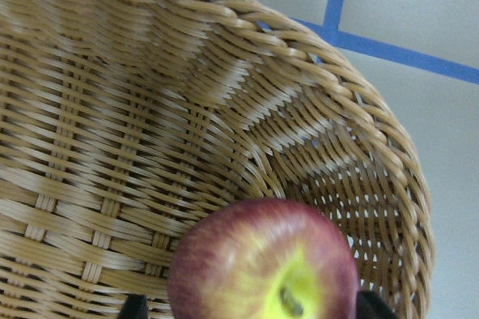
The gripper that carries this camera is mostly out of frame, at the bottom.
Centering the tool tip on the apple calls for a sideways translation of 0.2 in to the right.
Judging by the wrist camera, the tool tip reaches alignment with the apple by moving up.
